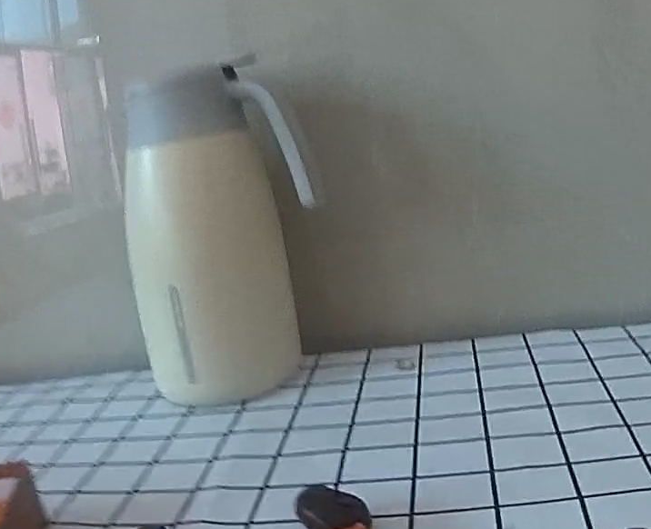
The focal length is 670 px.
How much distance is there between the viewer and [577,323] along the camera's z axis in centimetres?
60.2

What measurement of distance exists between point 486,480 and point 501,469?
0.050ft

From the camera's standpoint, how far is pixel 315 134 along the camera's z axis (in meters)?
0.608

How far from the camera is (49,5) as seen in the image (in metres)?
0.624

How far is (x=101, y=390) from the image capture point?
621mm

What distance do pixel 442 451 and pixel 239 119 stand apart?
0.983 ft

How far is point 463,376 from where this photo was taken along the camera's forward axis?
52.6cm

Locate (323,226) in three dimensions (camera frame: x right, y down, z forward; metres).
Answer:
(-0.002, -0.035, 0.622)

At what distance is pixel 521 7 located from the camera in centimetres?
55.8

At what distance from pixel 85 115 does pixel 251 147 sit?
0.214m

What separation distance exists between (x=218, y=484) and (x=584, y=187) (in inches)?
15.82

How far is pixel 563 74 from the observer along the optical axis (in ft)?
1.849

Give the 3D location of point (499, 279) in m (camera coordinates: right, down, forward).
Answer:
(0.158, 0.012, 0.606)

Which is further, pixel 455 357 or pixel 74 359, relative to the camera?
pixel 74 359

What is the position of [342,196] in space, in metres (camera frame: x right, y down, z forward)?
(0.015, -0.061, 0.615)

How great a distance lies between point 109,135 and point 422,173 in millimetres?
304

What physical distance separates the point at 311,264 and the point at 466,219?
0.148 m

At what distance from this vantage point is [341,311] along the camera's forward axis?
634mm

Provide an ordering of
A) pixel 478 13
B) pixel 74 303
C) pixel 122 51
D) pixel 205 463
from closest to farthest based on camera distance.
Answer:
pixel 205 463
pixel 478 13
pixel 122 51
pixel 74 303

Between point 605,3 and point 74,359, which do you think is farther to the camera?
point 74,359

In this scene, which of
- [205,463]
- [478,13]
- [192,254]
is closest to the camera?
[205,463]

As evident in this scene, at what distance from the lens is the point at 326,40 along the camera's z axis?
1.940 feet

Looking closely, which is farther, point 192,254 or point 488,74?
point 488,74
